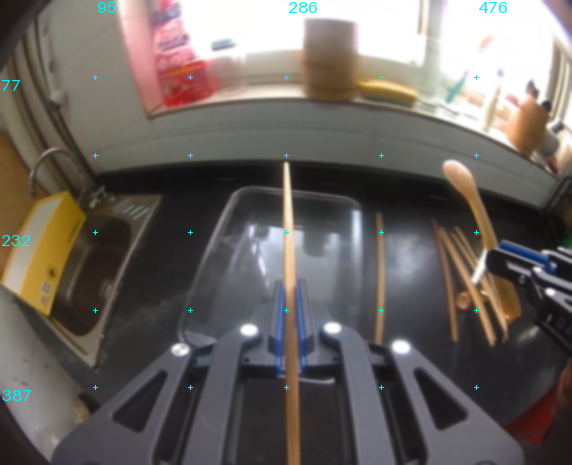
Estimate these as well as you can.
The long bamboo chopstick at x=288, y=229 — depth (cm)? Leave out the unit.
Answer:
14.5
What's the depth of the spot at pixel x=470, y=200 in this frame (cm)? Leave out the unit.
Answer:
12.6
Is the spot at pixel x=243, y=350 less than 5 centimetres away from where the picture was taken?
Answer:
no
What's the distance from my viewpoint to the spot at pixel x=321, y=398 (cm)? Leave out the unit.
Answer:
21.1
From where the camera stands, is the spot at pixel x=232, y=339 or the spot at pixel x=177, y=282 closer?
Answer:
spot at pixel x=232, y=339
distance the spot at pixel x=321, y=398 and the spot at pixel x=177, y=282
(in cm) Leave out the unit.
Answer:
27.3
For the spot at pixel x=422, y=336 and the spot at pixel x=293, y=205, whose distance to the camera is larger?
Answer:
spot at pixel x=293, y=205
